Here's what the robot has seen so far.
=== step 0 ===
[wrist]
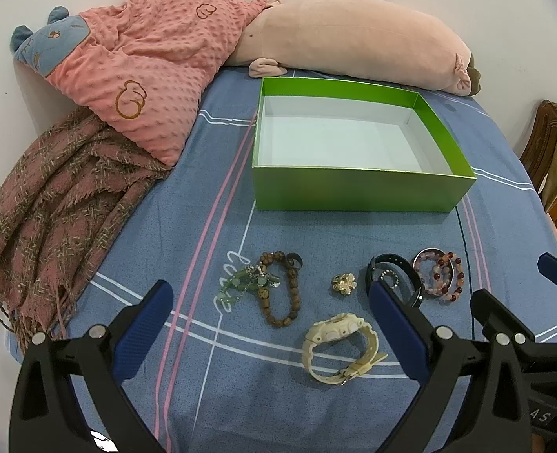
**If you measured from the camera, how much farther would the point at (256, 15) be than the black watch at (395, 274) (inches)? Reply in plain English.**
Looks like 7.4 inches.

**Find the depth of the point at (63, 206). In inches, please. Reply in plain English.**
Roughly 8.0 inches from the viewpoint.

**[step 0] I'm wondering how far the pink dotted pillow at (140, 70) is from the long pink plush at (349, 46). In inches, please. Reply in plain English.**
Roughly 16.3 inches in a straight line.

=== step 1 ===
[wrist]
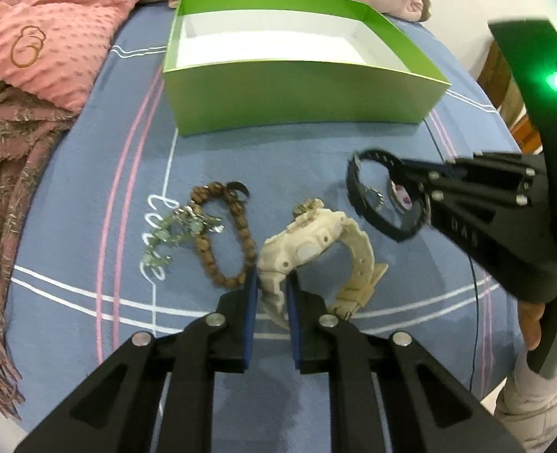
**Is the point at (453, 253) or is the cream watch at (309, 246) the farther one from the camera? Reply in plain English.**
The point at (453, 253) is the more distant one.

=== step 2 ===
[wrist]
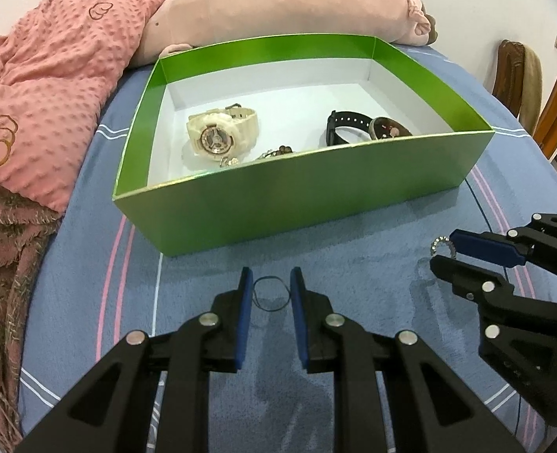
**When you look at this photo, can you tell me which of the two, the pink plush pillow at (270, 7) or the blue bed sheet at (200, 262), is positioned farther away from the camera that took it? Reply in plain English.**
the pink plush pillow

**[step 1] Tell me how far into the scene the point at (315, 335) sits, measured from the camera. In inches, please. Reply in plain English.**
The point at (315, 335) sits about 2.9 inches away.

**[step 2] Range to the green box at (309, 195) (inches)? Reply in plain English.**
I'd say 5.4 inches.

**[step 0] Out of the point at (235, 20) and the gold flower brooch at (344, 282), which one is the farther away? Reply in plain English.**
The point at (235, 20) is further away.

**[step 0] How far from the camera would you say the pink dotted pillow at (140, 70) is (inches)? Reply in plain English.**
Close to 10.4 inches.

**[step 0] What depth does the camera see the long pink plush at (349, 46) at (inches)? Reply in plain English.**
Approximately 15.6 inches.

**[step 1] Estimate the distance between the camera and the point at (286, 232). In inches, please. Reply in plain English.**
Looks like 4.4 inches.

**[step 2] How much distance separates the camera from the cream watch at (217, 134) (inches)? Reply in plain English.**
Depth: 7.0 inches.

